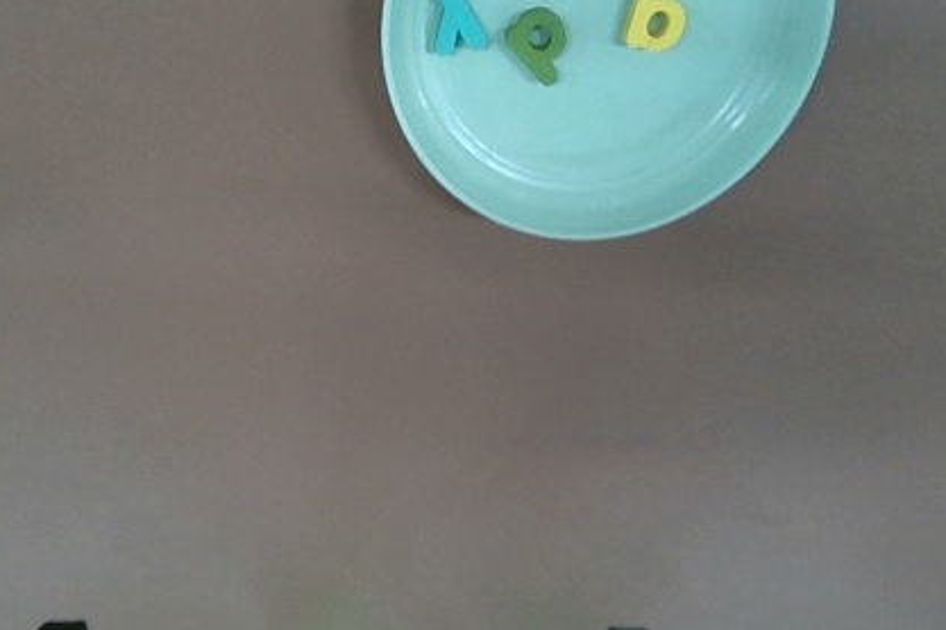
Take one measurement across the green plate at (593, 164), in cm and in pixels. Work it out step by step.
True span ≈ 19.7 cm
Edge pixels: (382, 11), (833, 11)
Span in the image = 833 - 382 = 451 px
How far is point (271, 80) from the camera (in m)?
0.41
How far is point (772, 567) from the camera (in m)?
0.61
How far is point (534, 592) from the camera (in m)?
0.62
